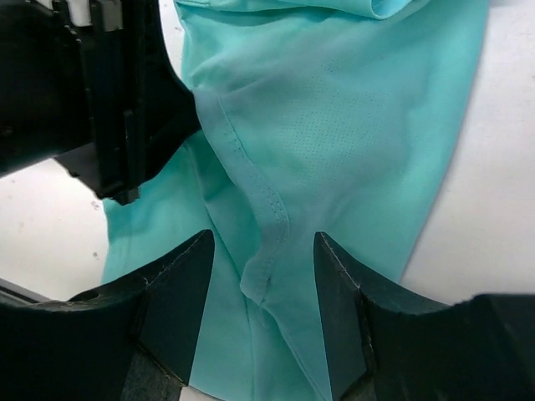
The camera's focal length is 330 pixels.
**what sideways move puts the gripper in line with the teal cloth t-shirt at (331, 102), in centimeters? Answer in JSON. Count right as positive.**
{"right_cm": 3.4}

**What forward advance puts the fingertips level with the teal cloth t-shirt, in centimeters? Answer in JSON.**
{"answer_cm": 6.2}

